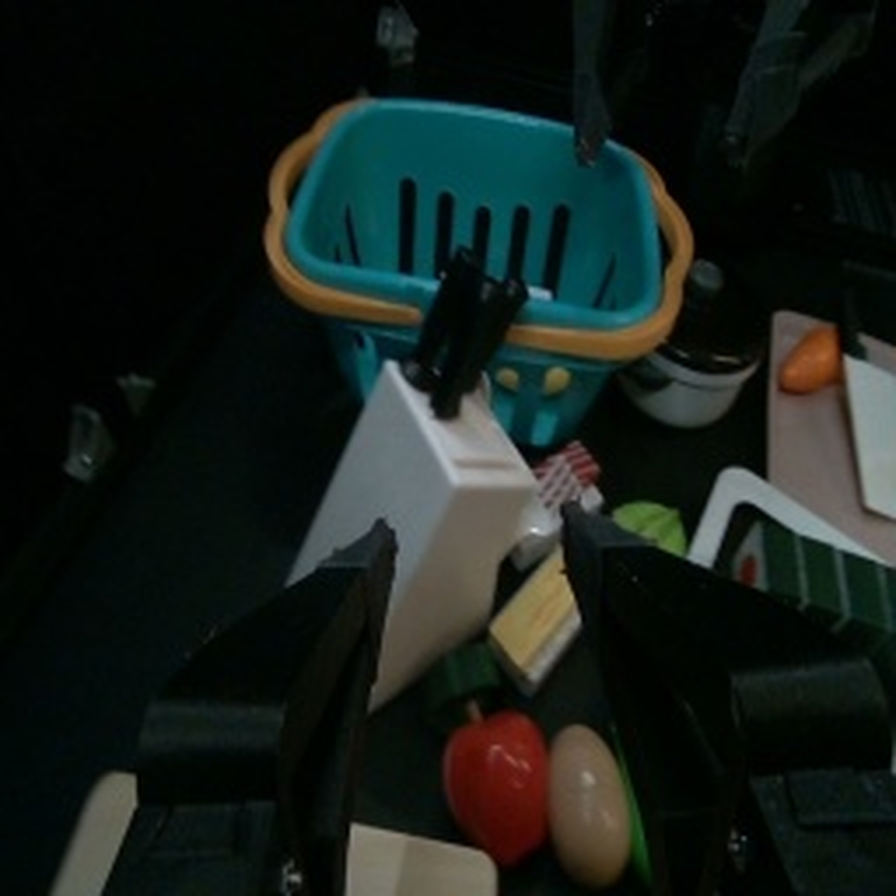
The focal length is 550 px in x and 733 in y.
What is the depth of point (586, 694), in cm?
32.9
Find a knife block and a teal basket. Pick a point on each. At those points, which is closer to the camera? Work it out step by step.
Knife block: pixel (456, 491), depth ~ 24.4 cm
Teal basket: pixel (386, 194), depth ~ 44.9 cm
Compare the depths: 24.4 < 44.9
Answer: knife block
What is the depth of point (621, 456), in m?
0.425
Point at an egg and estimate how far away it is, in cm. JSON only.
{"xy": [589, 820], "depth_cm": 25.9}
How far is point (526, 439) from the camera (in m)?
0.407
